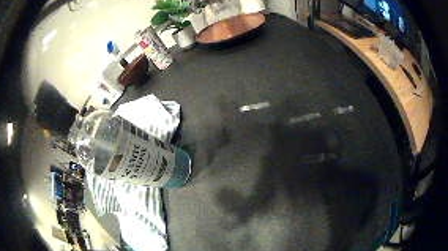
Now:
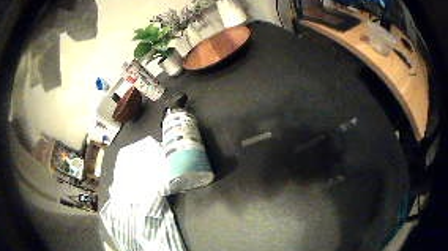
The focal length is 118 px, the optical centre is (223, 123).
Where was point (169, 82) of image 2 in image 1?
[179, 55]
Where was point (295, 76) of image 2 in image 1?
[300, 61]
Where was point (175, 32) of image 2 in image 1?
[194, 8]
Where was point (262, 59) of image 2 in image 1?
[272, 43]
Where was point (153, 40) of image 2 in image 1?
[172, 11]
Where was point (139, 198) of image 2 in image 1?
hidden
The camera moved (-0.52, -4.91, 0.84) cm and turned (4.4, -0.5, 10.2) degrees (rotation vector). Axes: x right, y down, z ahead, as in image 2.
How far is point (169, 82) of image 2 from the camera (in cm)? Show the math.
Same point in image 1: (179, 55)
Lens distortion: too large to triangulate
Depth ≈ 47.5 cm
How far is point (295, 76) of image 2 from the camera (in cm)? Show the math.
Same point in image 1: (300, 61)
Lens distortion: too large to triangulate
Depth ≈ 21.6 cm
